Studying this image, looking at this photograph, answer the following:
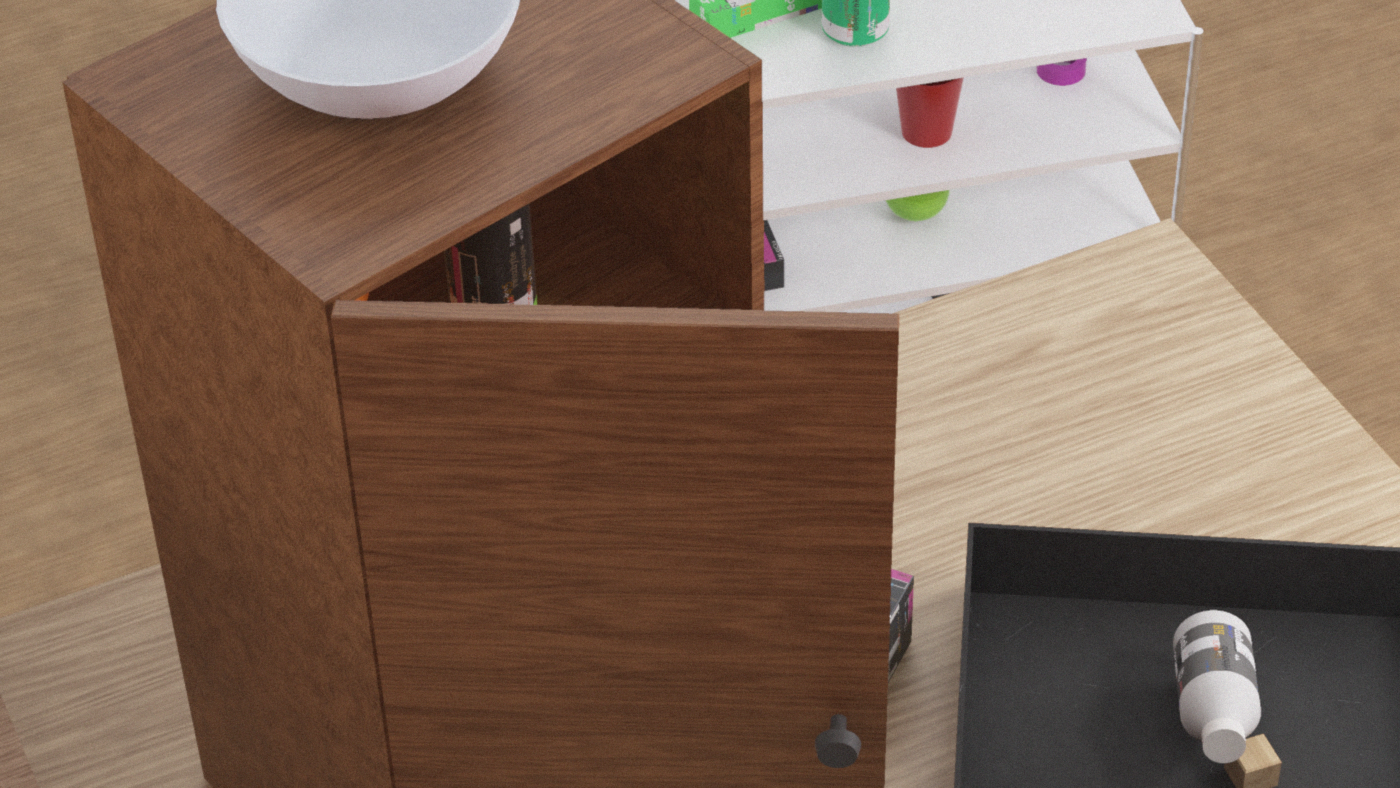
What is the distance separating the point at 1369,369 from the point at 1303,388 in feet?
4.087

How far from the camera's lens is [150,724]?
230.5 centimetres

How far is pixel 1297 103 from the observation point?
412.0cm

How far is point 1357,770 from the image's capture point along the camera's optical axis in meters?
2.245

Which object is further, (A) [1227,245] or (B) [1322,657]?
(A) [1227,245]

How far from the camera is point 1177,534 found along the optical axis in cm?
232.0

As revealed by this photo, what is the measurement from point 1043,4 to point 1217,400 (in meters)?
0.696

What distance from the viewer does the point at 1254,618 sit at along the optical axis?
235.4 cm

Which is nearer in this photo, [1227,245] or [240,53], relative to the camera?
[240,53]

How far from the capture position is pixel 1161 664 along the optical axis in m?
2.323

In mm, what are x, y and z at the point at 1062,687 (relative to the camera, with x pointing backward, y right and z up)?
(-2308, 269, -218)

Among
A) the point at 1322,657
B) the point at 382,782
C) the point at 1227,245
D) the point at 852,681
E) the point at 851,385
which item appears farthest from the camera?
the point at 1227,245

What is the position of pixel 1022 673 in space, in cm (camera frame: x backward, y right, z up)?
(-231.9, 24.0, -20.8)

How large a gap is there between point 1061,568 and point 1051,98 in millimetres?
974

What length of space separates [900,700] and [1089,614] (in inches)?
6.60

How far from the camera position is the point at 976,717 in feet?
7.510

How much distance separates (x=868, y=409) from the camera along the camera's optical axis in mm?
1698

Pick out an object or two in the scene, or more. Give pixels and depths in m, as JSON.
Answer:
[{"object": "bottle", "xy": [1216, 683], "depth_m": 2.202}, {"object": "bowl", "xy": [366, 49], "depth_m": 1.837}]
